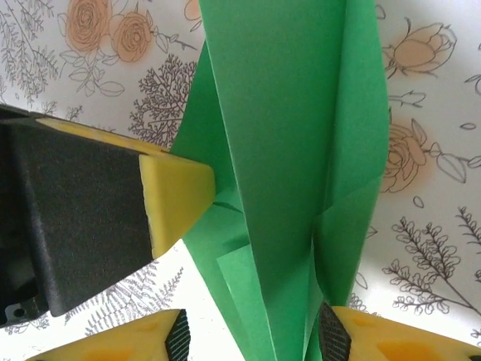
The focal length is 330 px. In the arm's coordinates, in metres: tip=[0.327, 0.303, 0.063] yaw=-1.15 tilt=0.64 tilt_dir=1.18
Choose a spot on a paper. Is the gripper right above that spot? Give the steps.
Paper: pixel (282, 166)
Going straight down, the gripper lands at: (282, 302)
Error right in the image ≈ 0.004 m
Error up in the image ≈ 0.046 m
Image right, in the arm's axes = (cos(yaw), sin(yaw)) = (cos(-1.15), sin(-1.15)) = (0.408, -0.913)
Image up, in the arm's axes = (-sin(yaw), cos(yaw)) = (0.913, 0.408)
Move = error right × image right + error up × image up = 0.004 × (0.408, -0.913) + 0.046 × (0.913, 0.408) = (0.044, 0.015) m
Goal = tip + move = (0.327, 0.303) + (0.044, 0.015) = (0.371, 0.318) m
Length of the move = √(0.044² + 0.015²) = 0.046 m
Lined up (within 0.02 m)? 0.046 ≥ 0.02, so no
